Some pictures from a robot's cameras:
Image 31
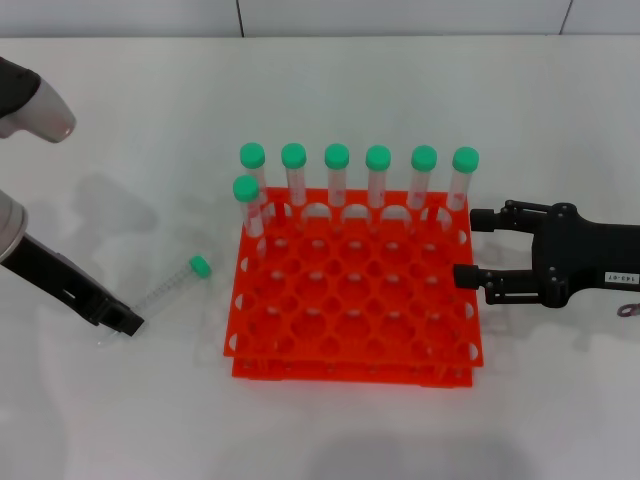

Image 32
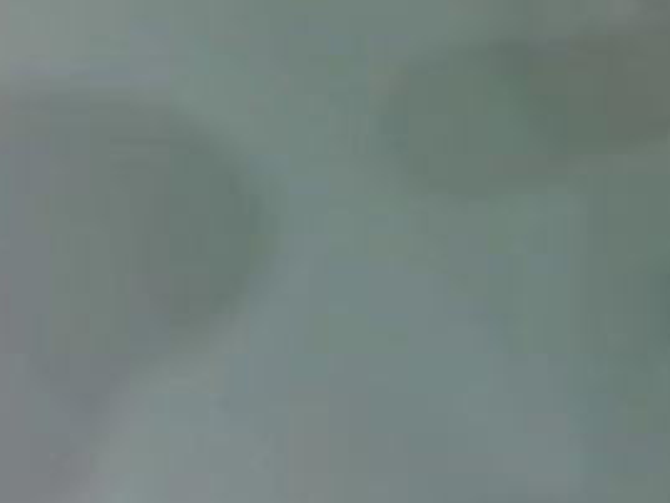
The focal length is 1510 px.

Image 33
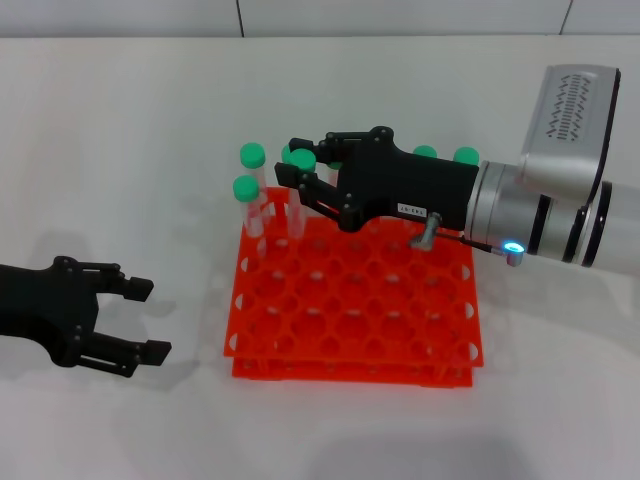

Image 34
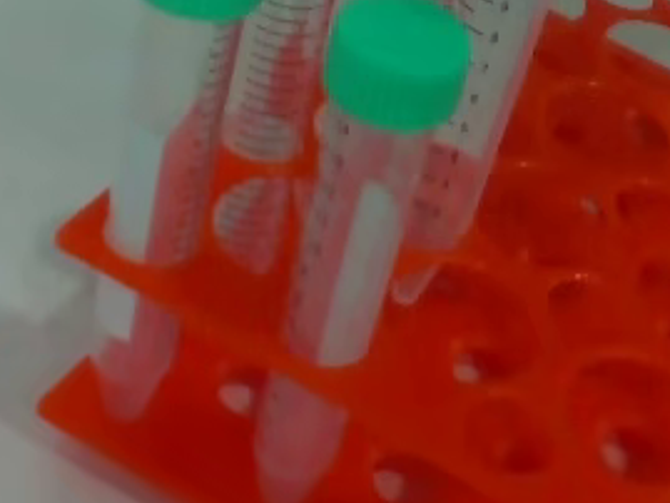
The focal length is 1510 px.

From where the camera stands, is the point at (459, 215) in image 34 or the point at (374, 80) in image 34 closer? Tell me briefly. The point at (374, 80) in image 34, I think.
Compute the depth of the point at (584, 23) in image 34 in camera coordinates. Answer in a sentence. It's roughly 35.0 centimeters from the lens.
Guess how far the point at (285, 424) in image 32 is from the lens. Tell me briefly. Approximately 17.4 centimeters.
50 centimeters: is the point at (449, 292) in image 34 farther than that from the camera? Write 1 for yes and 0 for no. 0
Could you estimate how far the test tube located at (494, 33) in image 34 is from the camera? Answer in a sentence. The depth is 25.5 centimeters.
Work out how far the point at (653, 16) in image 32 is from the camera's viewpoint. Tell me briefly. Looks like 19.8 centimeters.
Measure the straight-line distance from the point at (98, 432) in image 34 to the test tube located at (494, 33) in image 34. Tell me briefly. Roughly 10.5 centimeters in a straight line.
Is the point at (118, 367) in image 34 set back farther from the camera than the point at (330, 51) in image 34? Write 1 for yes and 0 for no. 1
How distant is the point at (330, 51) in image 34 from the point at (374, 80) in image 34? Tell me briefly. Approximately 0.9 centimeters.
